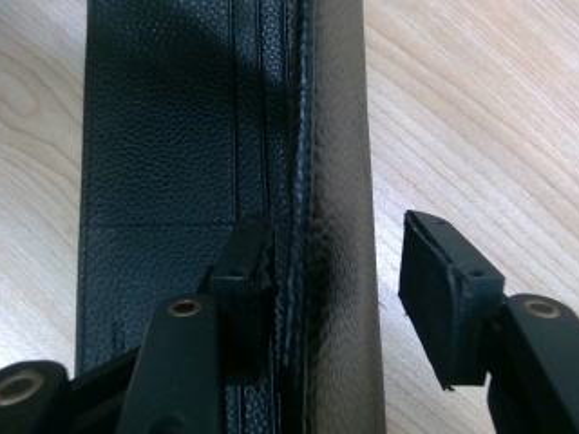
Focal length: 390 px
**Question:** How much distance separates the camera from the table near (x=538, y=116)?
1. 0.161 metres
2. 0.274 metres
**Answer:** 1

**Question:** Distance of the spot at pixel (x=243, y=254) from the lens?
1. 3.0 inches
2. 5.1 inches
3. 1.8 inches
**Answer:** 1

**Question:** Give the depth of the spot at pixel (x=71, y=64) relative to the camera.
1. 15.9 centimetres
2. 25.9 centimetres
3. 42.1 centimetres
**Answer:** 1

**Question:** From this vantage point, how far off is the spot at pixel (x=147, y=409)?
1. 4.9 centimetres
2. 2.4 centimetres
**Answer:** 1

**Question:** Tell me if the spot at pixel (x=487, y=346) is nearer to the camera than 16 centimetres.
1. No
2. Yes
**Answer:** 2

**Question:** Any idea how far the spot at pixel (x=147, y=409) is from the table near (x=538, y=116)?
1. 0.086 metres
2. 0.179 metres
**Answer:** 2

